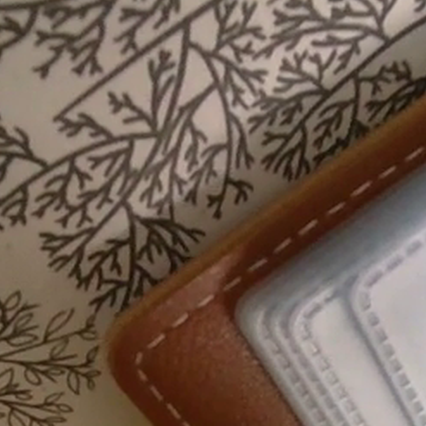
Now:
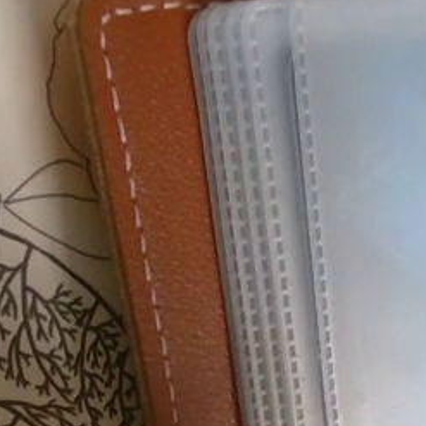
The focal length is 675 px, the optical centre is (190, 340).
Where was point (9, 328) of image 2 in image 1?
out of view
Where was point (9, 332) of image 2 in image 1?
out of view
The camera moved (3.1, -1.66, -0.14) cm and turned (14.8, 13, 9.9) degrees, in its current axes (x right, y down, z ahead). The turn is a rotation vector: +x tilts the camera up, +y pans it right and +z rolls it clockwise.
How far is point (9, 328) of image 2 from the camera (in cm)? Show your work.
Same point in image 1: out of view, so can't triangulate
Depth by eye ≈ 7.6 cm
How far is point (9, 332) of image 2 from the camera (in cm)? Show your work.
Same point in image 1: out of view, so can't triangulate
Depth by eye ≈ 7.6 cm
